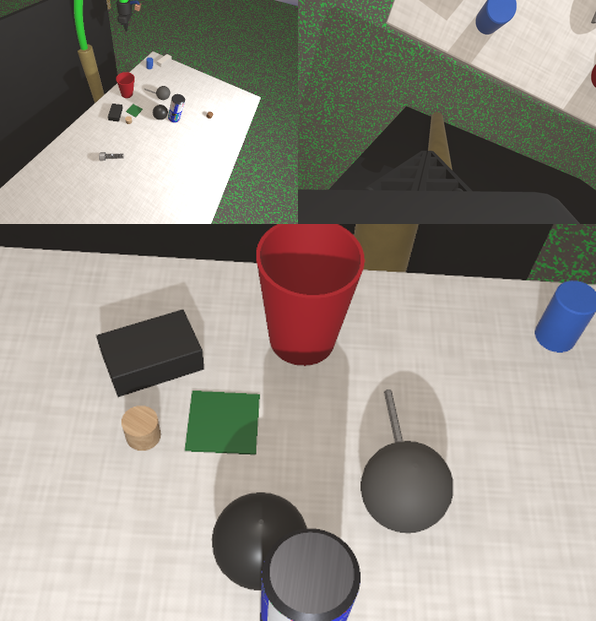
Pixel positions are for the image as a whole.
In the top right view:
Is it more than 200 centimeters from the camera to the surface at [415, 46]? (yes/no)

no

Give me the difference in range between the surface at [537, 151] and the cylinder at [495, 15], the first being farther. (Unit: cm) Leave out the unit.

115.6

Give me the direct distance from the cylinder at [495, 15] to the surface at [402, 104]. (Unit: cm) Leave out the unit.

106.1

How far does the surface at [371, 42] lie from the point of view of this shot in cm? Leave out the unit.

106.8

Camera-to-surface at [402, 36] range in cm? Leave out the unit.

107.3

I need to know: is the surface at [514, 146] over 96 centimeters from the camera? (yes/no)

yes

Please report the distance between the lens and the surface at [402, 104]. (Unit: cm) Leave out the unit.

117.7

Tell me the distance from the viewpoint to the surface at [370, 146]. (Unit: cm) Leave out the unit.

51.7

